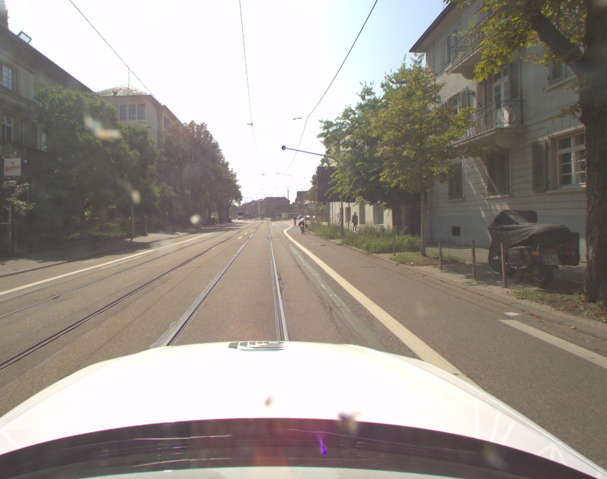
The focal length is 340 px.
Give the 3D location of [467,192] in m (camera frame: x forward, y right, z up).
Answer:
(16.69, 7.31, 2.20)

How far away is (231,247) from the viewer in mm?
17037

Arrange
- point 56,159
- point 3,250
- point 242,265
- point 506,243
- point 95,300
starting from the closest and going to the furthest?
point 95,300, point 506,243, point 242,265, point 3,250, point 56,159

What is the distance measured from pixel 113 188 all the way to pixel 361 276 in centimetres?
1642

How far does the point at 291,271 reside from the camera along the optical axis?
9.60 metres

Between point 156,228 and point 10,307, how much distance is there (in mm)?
30999

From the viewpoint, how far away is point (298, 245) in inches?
722

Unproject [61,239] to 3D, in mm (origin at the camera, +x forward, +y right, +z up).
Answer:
(16076, -12797, -33)

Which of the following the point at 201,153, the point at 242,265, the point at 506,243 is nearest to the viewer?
the point at 506,243

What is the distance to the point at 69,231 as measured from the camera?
16882 millimetres

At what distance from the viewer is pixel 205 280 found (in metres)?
8.09

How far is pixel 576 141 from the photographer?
11.4 meters

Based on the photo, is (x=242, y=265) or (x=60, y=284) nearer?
(x=60, y=284)

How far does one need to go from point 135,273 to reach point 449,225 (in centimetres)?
1526

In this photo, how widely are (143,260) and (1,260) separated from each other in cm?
596

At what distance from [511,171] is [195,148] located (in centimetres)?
3907

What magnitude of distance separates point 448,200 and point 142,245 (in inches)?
708

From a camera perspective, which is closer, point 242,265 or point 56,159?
point 242,265

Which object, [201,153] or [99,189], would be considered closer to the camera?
[99,189]

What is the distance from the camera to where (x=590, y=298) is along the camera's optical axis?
19.9ft

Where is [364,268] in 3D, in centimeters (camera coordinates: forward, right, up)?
(1031, 166, -81)

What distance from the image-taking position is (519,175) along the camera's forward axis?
13520 mm

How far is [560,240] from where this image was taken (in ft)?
22.7
